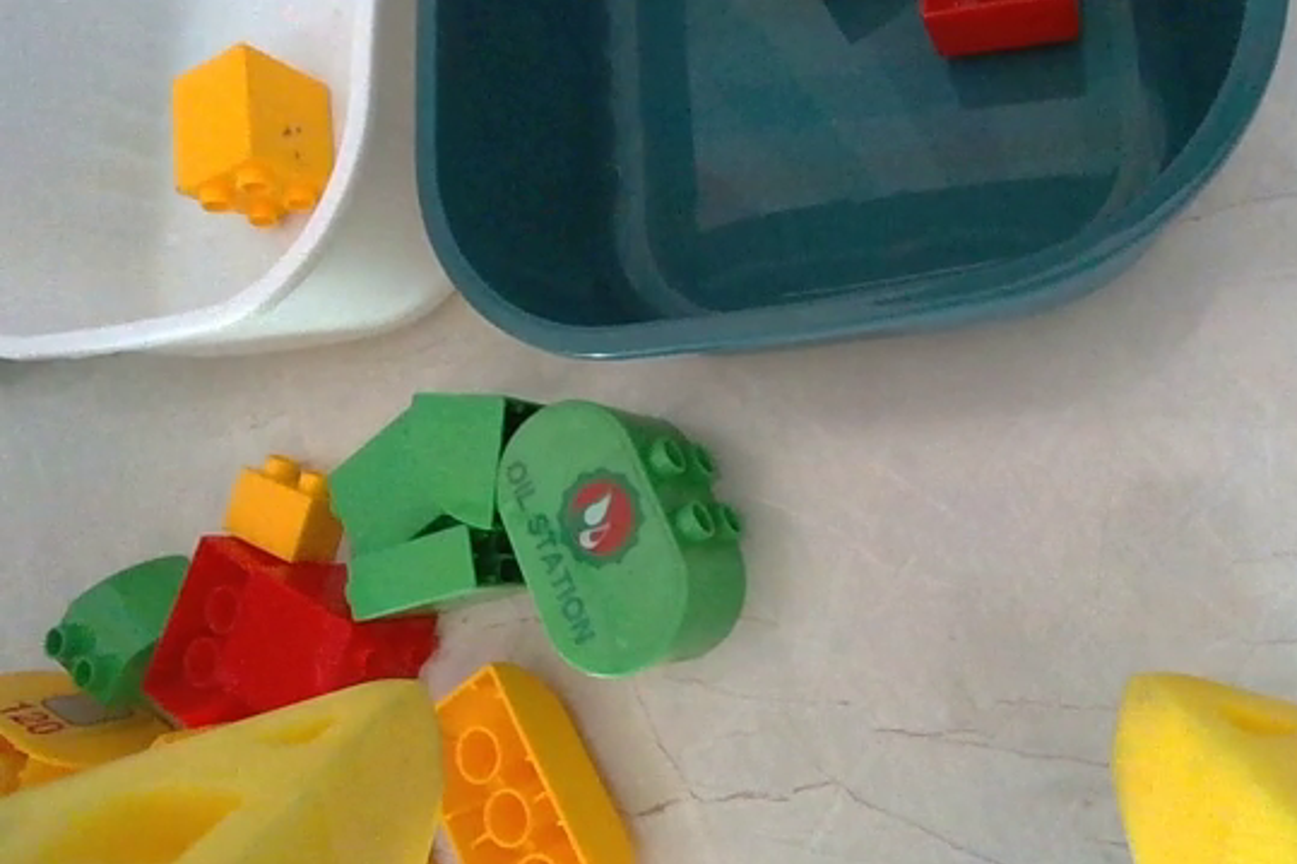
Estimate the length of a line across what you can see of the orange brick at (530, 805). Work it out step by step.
True size ≈ 3.7 cm
Edges: (451, 841), (599, 776)
Size in pixels = √((599 - 451)² + (841 - 776)²) = 162 px
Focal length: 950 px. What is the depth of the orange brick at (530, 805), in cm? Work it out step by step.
Depth = focal length × true size / size in pixels = 950 × 3.7 / 162 = 21.7 cm
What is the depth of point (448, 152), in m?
0.200
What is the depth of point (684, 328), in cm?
16.9
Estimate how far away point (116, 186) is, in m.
0.310
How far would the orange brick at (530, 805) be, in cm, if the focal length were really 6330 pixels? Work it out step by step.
Depth = focal length × true size / size in pixels = 6330 × 3.7 / 162 = 144.6 cm
